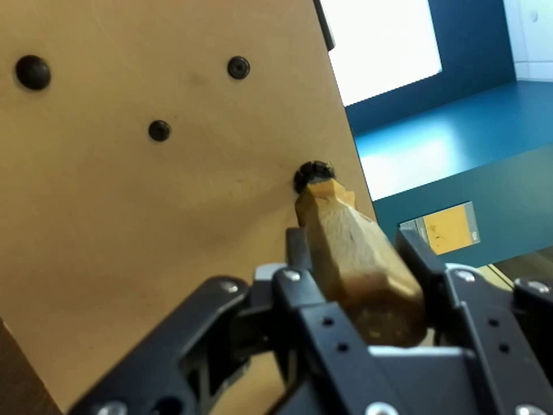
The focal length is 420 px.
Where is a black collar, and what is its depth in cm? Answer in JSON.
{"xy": [307, 174], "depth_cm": 28.8}
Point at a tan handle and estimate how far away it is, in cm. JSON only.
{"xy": [364, 265], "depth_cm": 13.4}
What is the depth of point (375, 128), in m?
3.660
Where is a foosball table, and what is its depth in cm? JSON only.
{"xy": [132, 230], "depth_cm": 31.1}
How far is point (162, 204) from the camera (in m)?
0.304
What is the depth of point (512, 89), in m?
3.240
